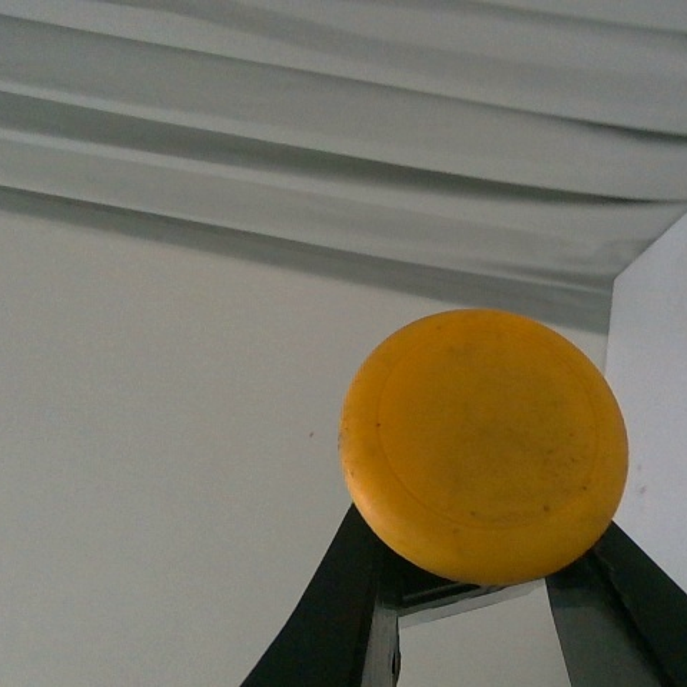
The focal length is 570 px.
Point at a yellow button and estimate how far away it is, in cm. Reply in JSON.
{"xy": [485, 437], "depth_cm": 7.0}
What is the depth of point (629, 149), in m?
0.552
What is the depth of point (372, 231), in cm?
77.9
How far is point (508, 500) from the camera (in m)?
0.067
